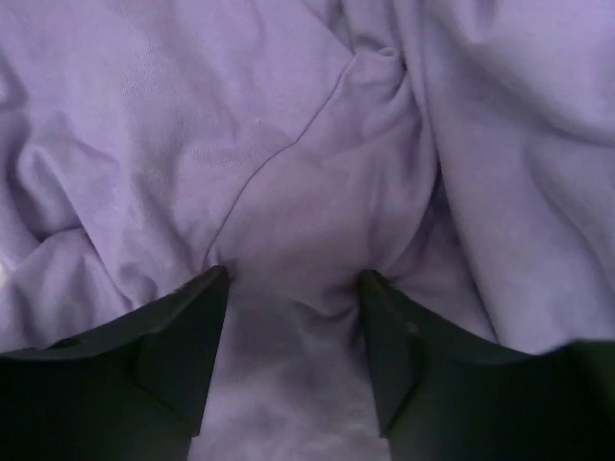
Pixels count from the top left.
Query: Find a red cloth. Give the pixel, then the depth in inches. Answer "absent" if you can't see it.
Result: absent
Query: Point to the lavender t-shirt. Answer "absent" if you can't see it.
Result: column 288, row 144
